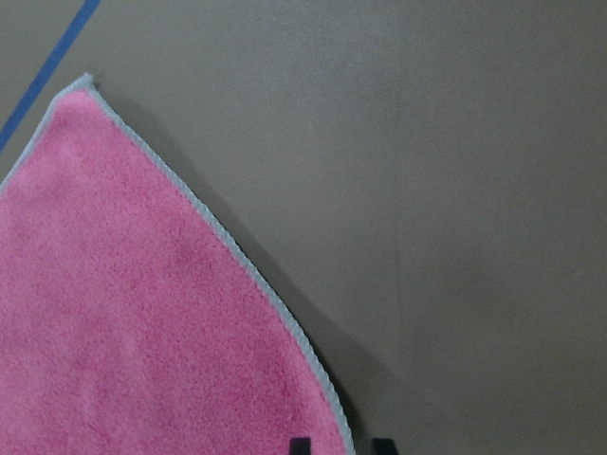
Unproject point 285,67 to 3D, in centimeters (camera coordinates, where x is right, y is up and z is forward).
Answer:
(-0.8, 7.6, 21.0)

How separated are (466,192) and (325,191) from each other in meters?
0.06

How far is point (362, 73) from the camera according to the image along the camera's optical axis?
19.6cm

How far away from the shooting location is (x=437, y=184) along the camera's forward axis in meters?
0.18

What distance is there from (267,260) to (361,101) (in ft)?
0.27

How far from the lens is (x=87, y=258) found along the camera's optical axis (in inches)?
9.22

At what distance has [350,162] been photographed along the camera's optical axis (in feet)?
0.64

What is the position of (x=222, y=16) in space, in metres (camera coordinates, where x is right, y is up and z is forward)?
(-0.042, 0.108, 0.224)

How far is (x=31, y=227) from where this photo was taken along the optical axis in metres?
0.25

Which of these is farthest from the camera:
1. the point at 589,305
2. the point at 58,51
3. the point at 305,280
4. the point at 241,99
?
the point at 58,51

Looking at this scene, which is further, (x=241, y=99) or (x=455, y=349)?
(x=241, y=99)

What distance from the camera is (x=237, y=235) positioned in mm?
209

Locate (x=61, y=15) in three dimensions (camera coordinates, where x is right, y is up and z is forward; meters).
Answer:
(-0.147, 0.128, 0.264)

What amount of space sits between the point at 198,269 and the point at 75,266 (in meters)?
0.08

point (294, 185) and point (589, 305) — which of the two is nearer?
point (589, 305)

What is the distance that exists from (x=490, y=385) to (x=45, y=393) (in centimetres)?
22.6

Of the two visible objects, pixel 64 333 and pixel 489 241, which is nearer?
pixel 489 241

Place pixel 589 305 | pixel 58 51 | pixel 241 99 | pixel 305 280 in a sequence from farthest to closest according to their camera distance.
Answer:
pixel 58 51
pixel 241 99
pixel 305 280
pixel 589 305

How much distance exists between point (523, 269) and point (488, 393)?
5.0 cm

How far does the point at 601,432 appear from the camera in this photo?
0.15m

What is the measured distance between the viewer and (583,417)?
156 mm

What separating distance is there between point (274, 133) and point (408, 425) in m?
0.14

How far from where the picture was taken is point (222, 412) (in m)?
0.20
